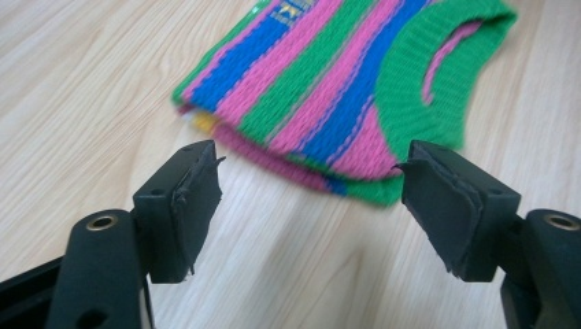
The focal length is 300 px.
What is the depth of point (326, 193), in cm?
13.6
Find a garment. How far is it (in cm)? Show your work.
Pixel: (329, 82)
Edges: (173, 102), (467, 102)
Size in the image = 467 - 173 = 294 px
Actual size ≈ 14.8 cm
Depth = focal length * actual size / size in the image = 300 * 14.8 / 294 = 15.1 cm
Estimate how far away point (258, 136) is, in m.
0.136
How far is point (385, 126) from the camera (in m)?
0.135
